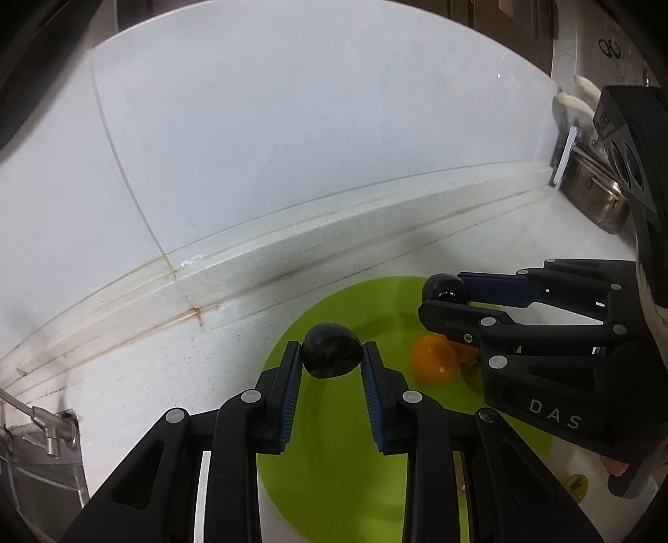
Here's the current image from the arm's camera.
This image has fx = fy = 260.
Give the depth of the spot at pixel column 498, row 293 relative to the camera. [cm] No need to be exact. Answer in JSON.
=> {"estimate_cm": 12}
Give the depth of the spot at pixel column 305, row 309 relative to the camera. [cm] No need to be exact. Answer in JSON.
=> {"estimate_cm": 22}
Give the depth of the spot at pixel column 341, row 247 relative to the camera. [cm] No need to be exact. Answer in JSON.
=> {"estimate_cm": 25}
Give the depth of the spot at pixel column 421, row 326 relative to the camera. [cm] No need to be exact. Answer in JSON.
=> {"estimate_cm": 19}
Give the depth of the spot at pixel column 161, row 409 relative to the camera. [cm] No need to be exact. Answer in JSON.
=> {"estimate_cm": 16}
